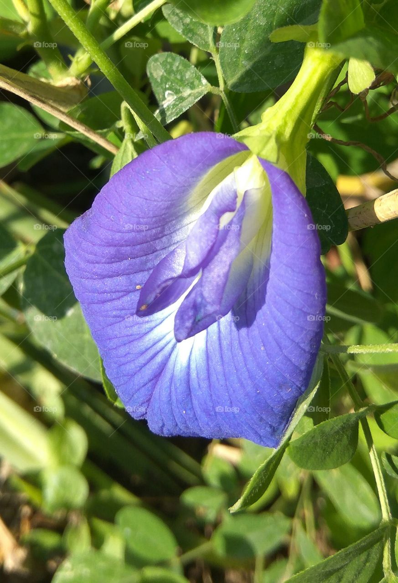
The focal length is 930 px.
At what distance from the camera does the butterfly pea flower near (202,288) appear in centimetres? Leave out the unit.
12.3
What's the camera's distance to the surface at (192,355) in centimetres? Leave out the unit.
13.8
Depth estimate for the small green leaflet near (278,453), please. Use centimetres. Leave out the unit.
13.5
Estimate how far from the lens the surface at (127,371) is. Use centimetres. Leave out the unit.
14.1
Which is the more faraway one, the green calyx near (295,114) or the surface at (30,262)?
surface at (30,262)
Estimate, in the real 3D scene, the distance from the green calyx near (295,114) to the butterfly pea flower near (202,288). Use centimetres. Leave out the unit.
2.6
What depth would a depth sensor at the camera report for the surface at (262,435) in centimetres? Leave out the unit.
13.3
